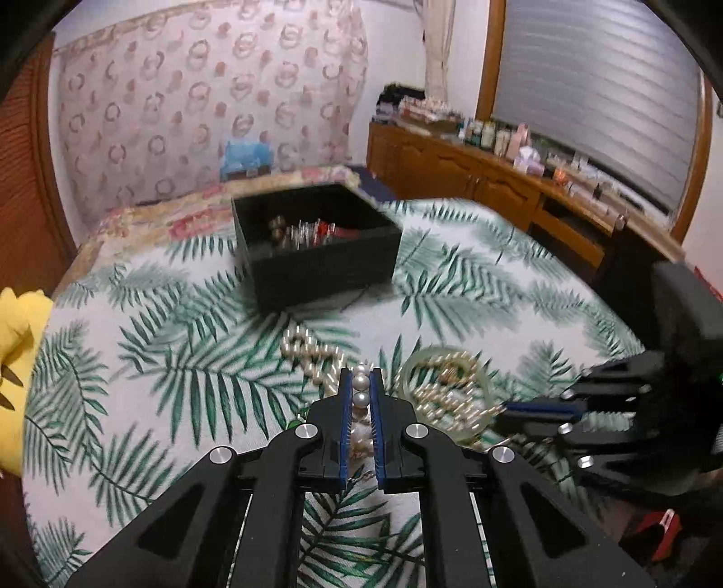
Pick the farther one: the point at 323,449 or the point at 355,281.

point at 355,281

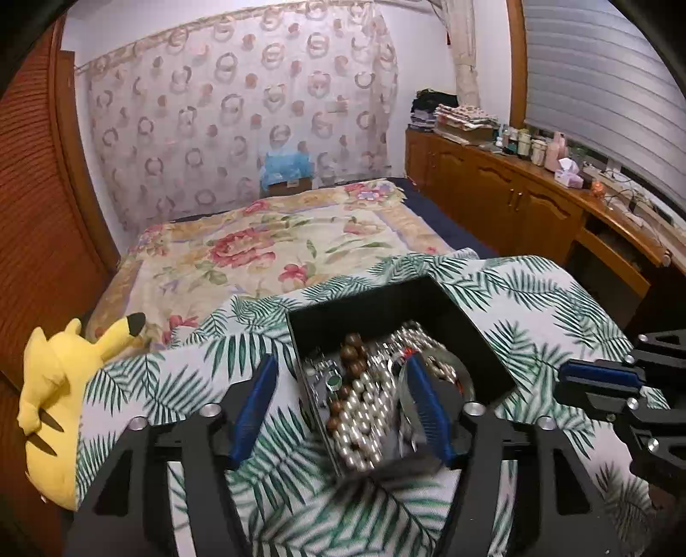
Pick the farther one: the point at 359,256 or the point at 234,192.

point at 234,192

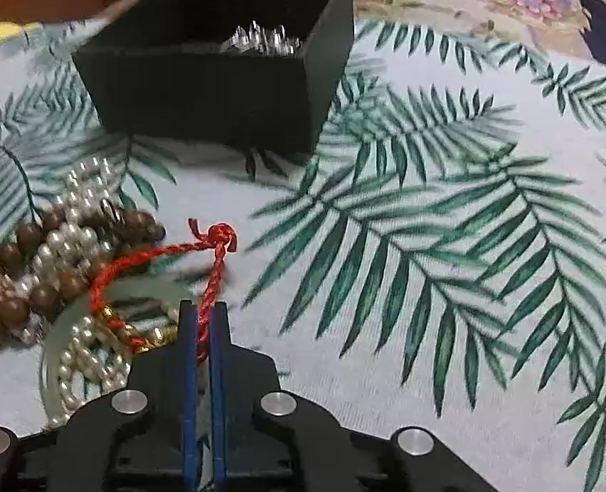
Pick the farther one: the point at 254,189 or the point at 68,412.

point at 254,189

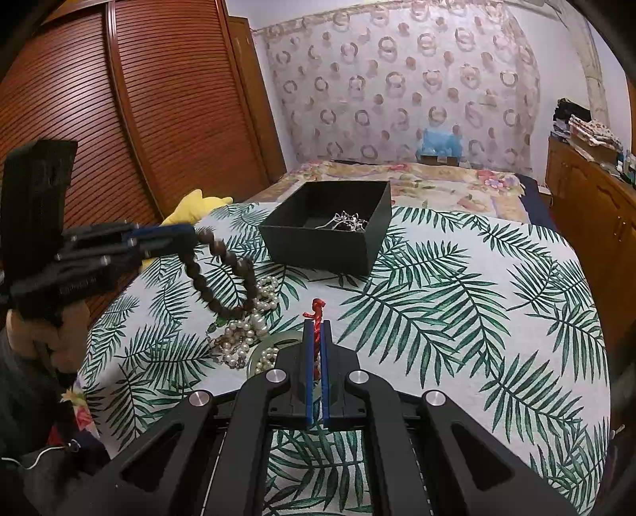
Pick the farther one: the point at 183,118 or the point at 244,190.

point at 244,190

